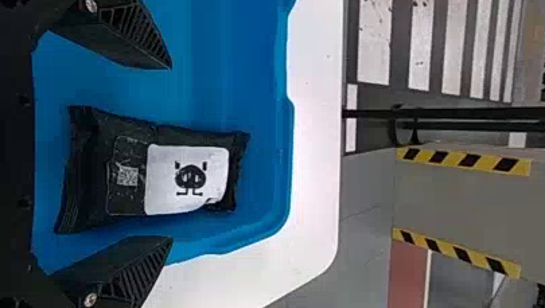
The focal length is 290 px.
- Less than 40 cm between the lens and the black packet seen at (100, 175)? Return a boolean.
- true
